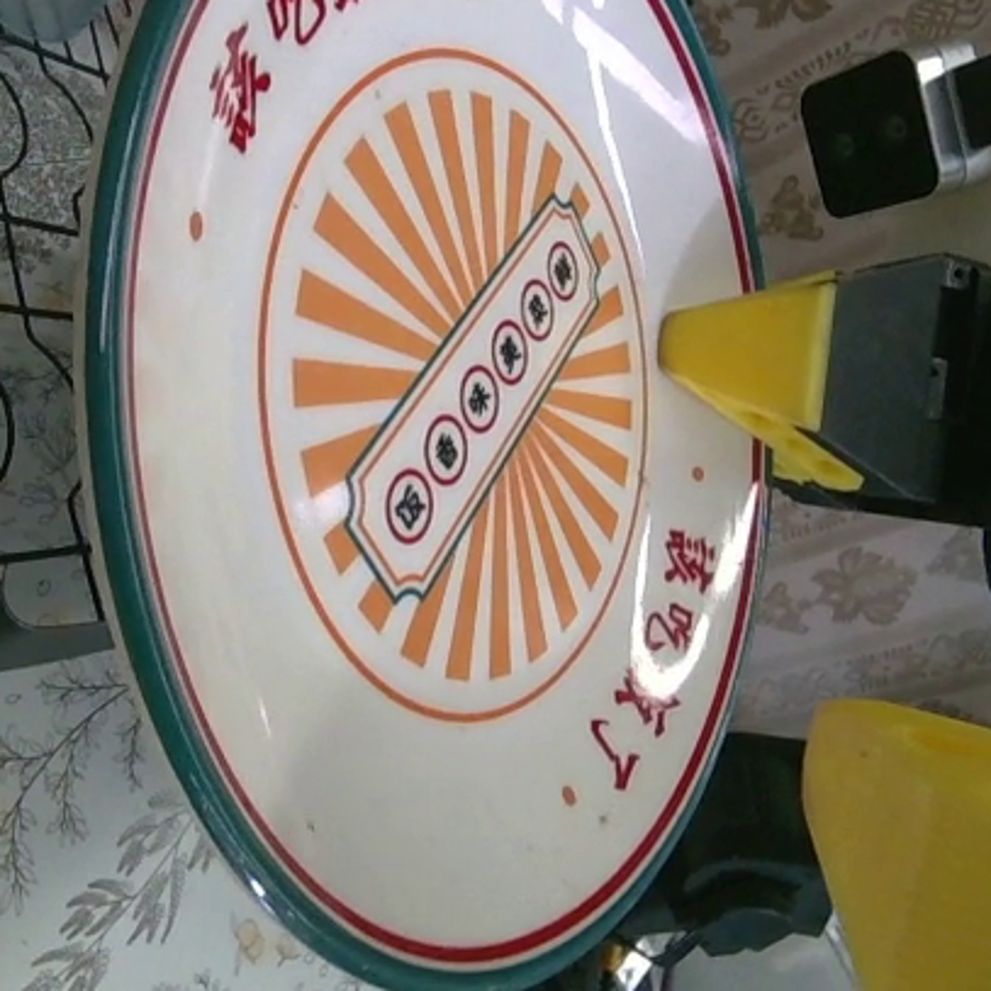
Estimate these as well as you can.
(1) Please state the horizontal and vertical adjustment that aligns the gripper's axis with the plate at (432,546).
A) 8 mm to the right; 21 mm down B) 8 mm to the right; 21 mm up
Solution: A
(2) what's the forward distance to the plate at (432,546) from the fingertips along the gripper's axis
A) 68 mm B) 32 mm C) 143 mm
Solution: A
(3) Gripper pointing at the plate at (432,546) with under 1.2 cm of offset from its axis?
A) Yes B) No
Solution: B
